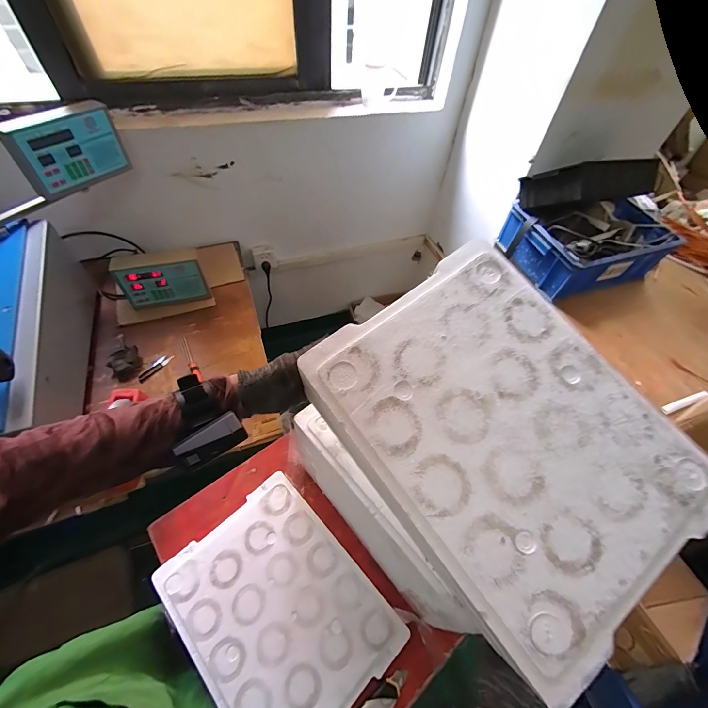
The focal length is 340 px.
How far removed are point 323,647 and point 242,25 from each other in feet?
4.58

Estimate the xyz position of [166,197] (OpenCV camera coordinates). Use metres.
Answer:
(-0.574, -0.479, 1.036)

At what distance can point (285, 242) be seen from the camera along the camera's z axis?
1.33 metres

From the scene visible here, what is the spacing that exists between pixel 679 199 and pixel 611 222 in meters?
0.59

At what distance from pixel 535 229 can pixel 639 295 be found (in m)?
0.39

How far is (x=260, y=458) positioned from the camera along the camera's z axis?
29.79 inches

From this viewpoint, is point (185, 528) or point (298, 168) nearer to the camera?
point (185, 528)

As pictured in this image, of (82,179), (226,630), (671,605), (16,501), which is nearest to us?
(16,501)

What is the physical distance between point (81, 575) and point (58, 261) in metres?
1.00

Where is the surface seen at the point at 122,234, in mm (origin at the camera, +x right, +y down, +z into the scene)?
(-726, -373, 1063)

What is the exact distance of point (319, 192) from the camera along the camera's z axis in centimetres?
124.1

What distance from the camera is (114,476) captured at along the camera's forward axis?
0.33 m

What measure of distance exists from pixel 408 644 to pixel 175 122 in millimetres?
1326

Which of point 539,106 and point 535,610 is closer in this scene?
point 535,610

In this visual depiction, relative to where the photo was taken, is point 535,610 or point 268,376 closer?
point 535,610

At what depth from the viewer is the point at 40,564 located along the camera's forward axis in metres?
1.08

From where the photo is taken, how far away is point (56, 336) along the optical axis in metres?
1.00

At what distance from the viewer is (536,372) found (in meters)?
0.37

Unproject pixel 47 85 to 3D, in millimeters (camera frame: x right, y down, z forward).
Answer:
(-1243, -1089, 1376)

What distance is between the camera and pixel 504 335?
1.265 ft

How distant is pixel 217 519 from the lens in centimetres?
67.2

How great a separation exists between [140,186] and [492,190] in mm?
1228

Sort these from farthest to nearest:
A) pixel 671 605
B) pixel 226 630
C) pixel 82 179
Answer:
1. pixel 671 605
2. pixel 82 179
3. pixel 226 630
